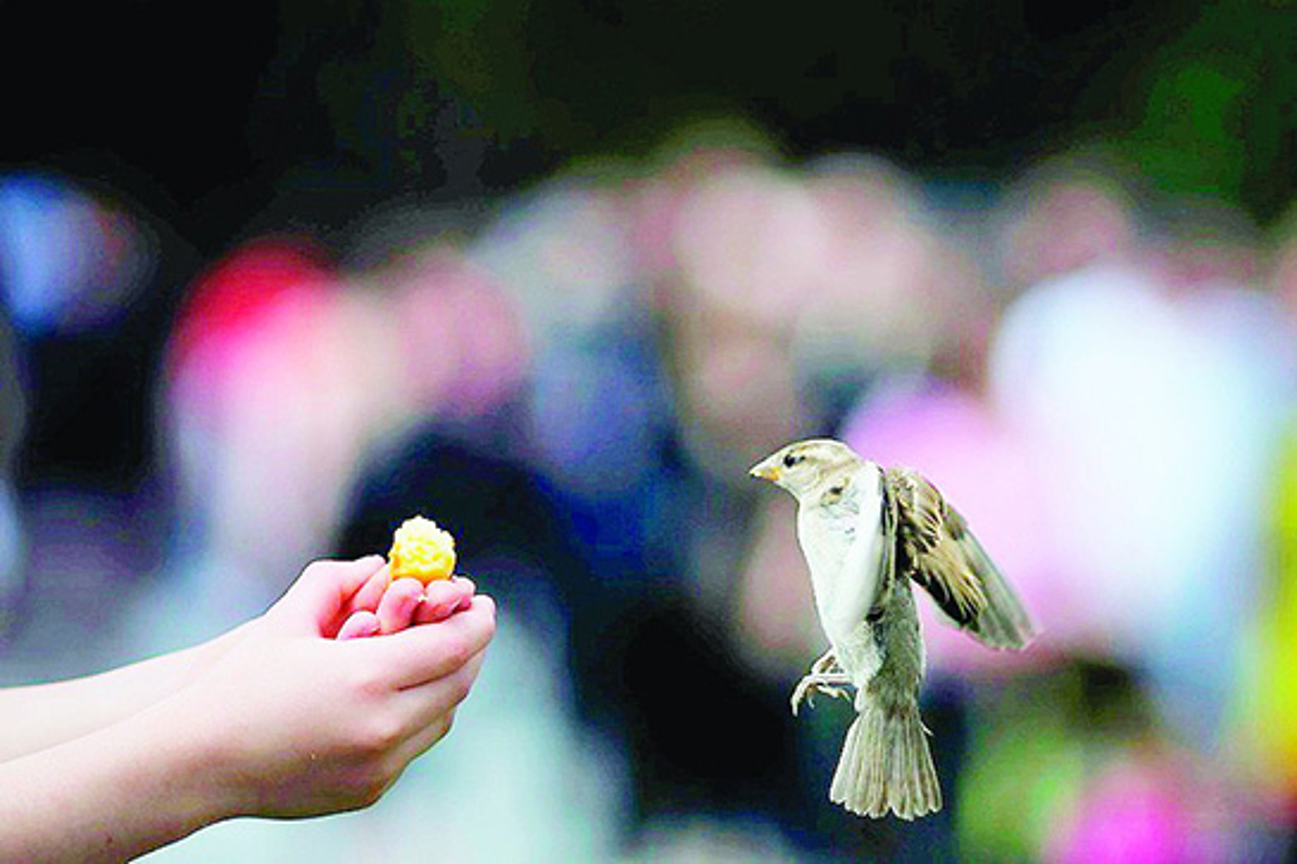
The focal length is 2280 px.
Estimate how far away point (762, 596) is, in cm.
98.6
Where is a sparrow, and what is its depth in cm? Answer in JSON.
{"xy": [884, 615], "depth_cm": 74.2}
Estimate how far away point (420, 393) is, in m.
1.04
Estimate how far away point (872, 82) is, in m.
0.98
